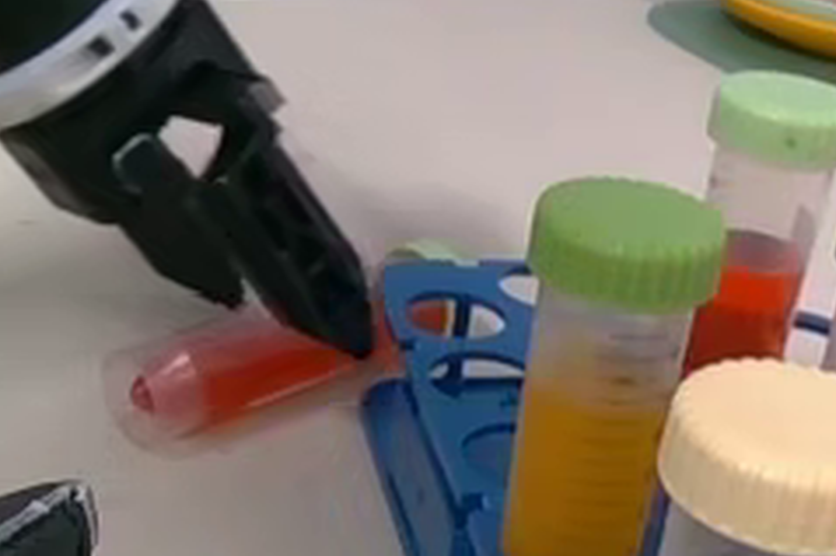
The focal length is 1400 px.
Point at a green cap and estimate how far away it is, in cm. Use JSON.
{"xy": [624, 243], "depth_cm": 23.7}
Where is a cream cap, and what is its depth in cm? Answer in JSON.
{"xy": [795, 459], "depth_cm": 17.9}
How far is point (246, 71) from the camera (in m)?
0.349
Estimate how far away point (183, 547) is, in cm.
33.5
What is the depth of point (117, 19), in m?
0.312
